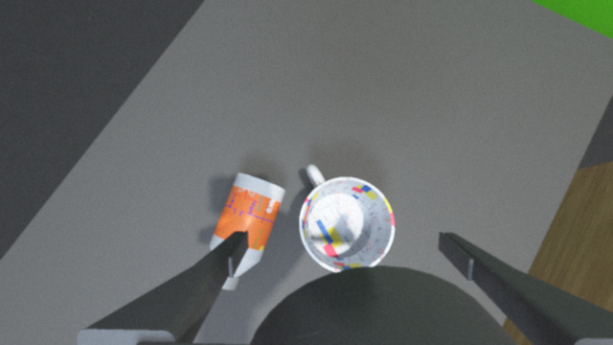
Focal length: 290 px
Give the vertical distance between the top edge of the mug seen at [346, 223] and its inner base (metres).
About 0.080 m
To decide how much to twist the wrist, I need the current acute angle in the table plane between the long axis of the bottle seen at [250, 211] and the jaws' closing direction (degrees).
About 71°
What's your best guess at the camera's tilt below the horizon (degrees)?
About 79°
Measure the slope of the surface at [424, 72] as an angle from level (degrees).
About 0°
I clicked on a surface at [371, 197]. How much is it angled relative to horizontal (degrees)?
About 87°
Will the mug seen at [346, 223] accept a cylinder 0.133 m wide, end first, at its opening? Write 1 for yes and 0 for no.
0
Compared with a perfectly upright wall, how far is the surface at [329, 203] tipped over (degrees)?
About 89°
